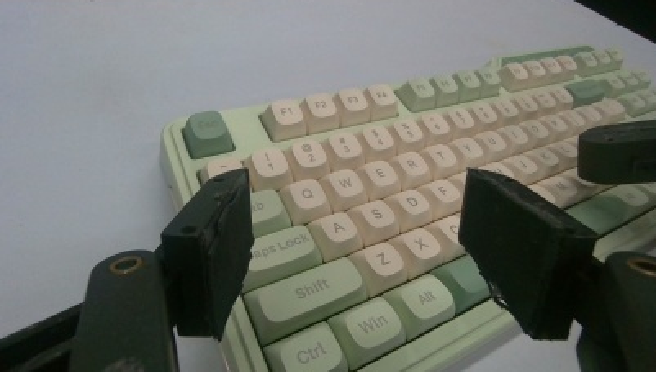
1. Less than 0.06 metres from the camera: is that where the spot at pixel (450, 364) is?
No
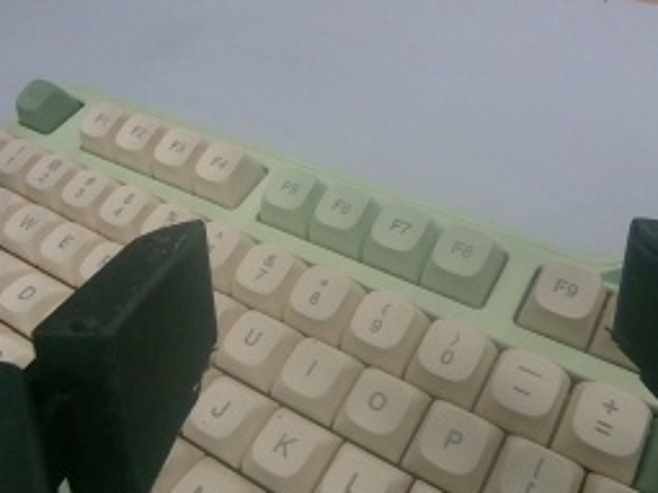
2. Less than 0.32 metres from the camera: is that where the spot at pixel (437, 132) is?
Yes
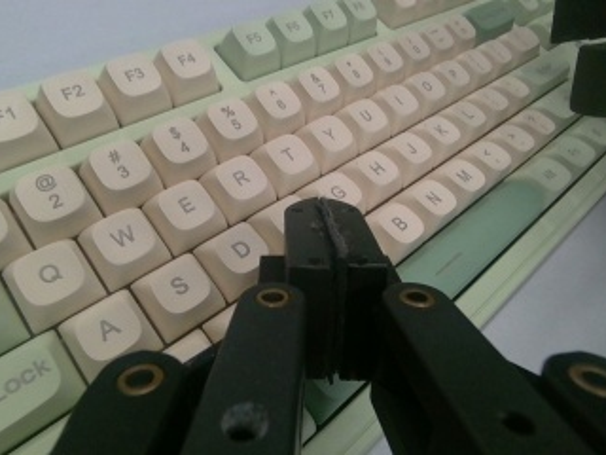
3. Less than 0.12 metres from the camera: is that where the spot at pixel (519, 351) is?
No
